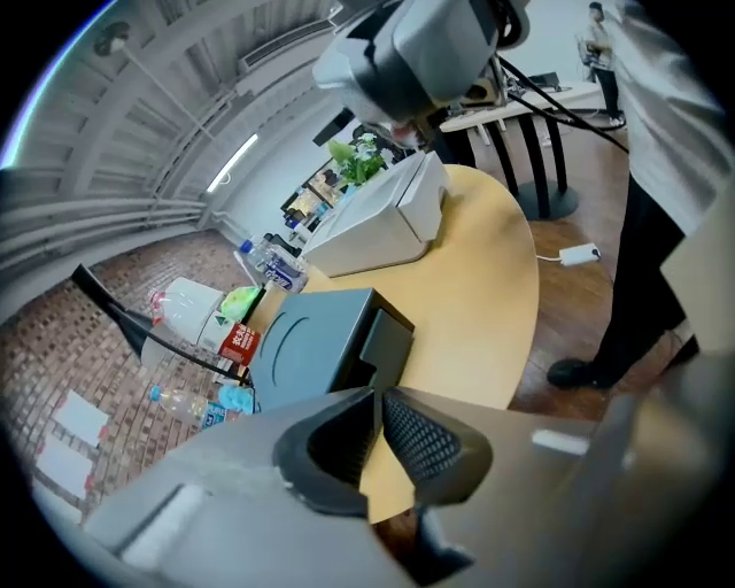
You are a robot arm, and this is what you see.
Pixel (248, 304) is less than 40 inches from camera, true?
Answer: yes
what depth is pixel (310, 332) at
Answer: 6.5 inches
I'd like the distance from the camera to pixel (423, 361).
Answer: 5.7 inches
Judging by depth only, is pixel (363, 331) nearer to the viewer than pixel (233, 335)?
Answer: yes
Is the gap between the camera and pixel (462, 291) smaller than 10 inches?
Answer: yes
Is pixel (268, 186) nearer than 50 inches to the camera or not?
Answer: no
